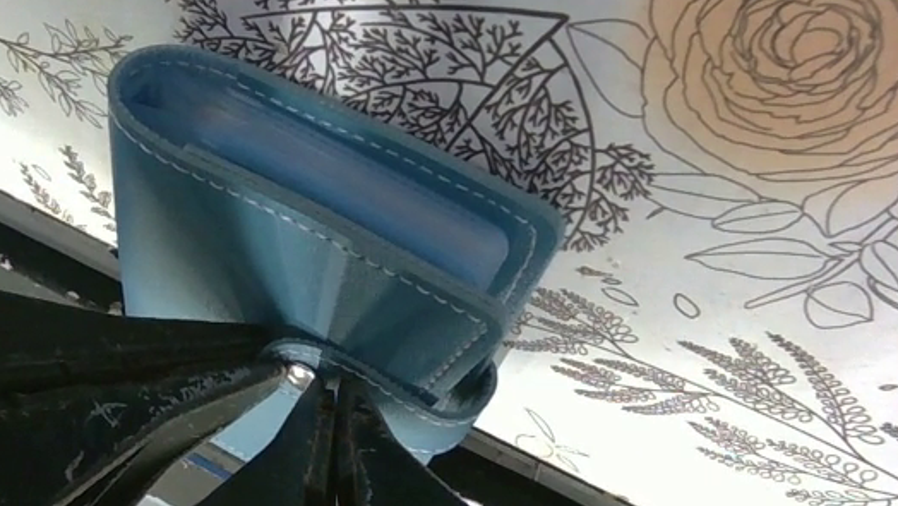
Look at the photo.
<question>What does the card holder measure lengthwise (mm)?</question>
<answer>67</answer>
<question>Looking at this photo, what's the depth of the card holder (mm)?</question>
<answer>112</answer>
